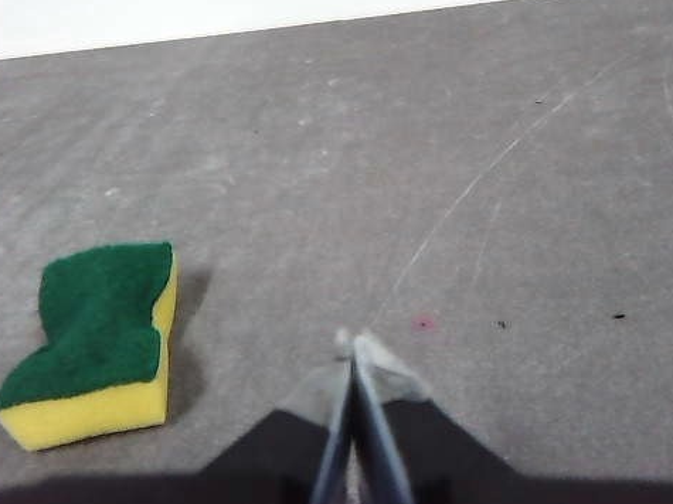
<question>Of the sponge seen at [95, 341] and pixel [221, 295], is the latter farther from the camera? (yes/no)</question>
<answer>Yes.</answer>
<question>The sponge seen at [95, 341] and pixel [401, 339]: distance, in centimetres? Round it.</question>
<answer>They're about 14cm apart.</answer>
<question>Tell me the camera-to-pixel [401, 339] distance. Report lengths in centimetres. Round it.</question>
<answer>Its depth is about 30cm.</answer>
